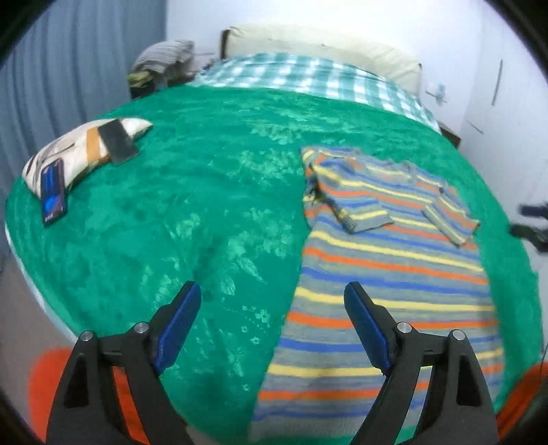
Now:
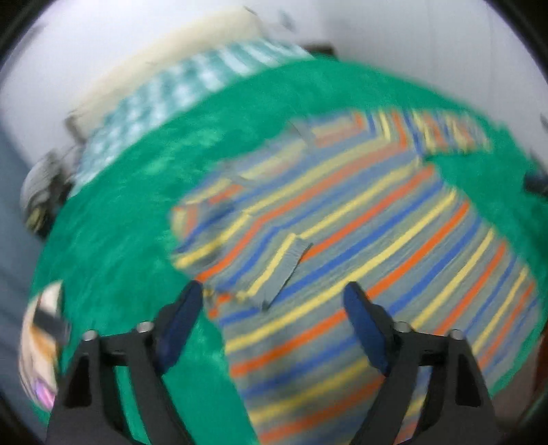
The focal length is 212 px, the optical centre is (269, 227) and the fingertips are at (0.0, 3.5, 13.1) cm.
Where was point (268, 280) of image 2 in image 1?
[360, 220]
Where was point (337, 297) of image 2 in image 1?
[397, 257]
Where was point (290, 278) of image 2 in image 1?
[373, 229]
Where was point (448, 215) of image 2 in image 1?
[472, 274]
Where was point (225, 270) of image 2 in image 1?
[335, 197]
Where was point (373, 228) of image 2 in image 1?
[430, 243]
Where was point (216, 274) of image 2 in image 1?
[330, 193]
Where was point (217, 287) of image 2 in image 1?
[328, 199]
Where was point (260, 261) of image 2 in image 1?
[359, 208]
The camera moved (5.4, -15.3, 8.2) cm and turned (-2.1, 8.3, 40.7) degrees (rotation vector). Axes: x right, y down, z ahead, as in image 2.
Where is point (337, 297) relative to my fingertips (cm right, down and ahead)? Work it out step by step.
Match in image 1: (397, 257)
Lens distortion: too large to triangulate
Estimated depth ≈ 20.2 cm
Right of the camera ≈ 7.0 cm
Down from the camera ≈ 7.2 cm
From the fingertips = (right, down, depth) - fingertips = (7.0, 7.2, 20.2) - (0.0, 3.5, 13.1) = (7.0, 3.7, 7.1) cm
Would closing now pinch that exact spot? no
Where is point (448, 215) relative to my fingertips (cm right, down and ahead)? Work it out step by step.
Match in image 1: (472, 274)
Lens distortion: too large to triangulate
Estimated depth ≈ 20.4 cm
Right of the camera ≈ 23.3 cm
Down from the camera ≈ -1.6 cm
From the fingertips = (right, down, depth) - fingertips = (23.3, -1.6, 20.4) - (0.0, 3.5, 13.1) = (23.3, -5.1, 7.3) cm
Would closing now pinch that exact spot? no
